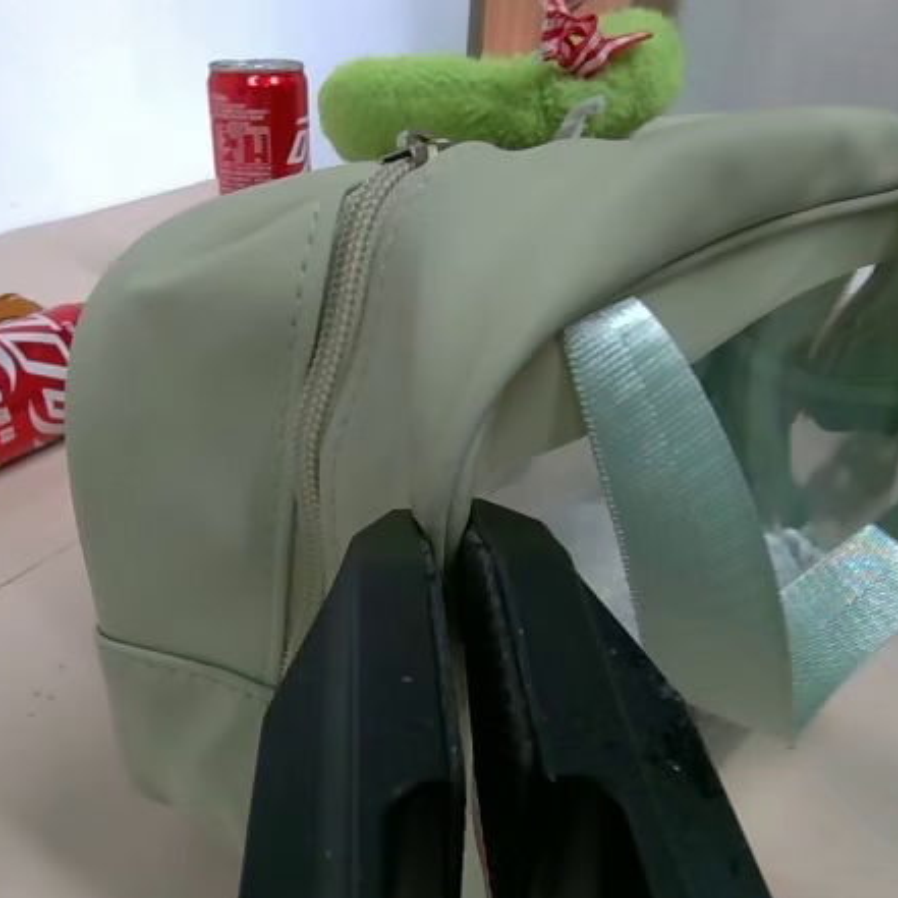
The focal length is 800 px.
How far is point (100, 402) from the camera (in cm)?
13.7
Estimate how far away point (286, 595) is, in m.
0.133
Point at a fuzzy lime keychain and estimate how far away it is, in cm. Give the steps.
Location: (597, 82)
Edge pixels: (320, 98), (681, 58)
Size in the image = sqrt((681 - 320)^2 + (98 - 58)^2) = 363 px
Physical size ≈ 7.3 cm
Distance = focal length * physical size / size in the image = 800 * 7.3 / 363 = 16.1 cm
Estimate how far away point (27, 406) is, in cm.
33.1
